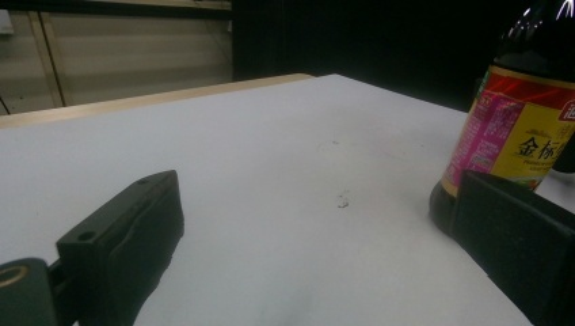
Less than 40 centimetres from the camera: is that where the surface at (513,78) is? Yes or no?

yes

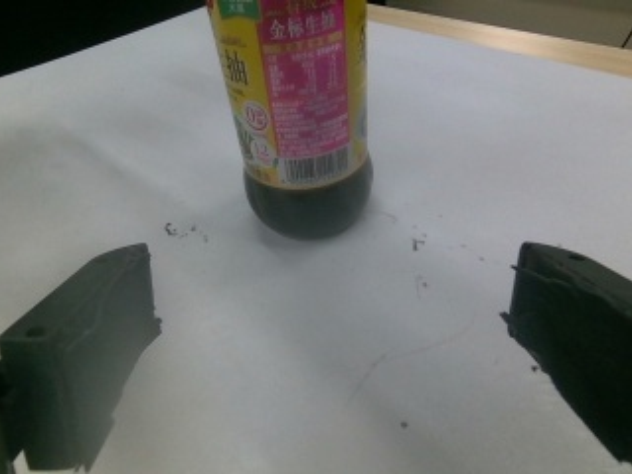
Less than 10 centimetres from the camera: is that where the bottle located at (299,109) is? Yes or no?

no

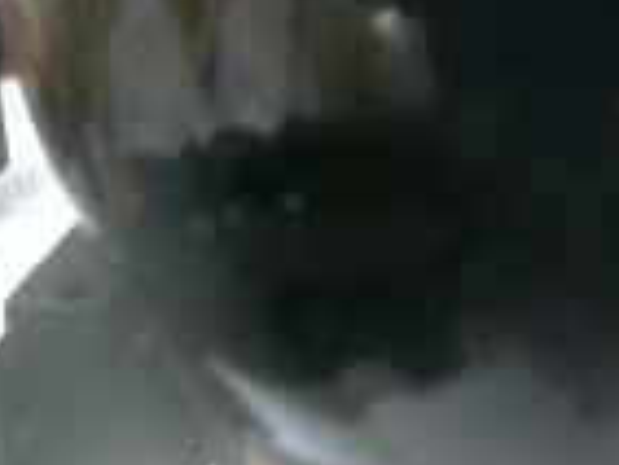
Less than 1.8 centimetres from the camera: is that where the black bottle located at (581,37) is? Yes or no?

no

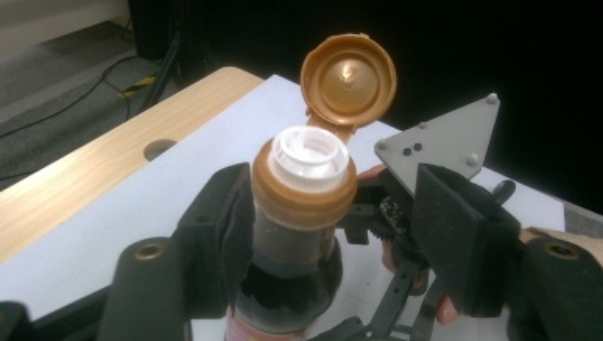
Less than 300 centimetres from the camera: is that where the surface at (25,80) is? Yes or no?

yes

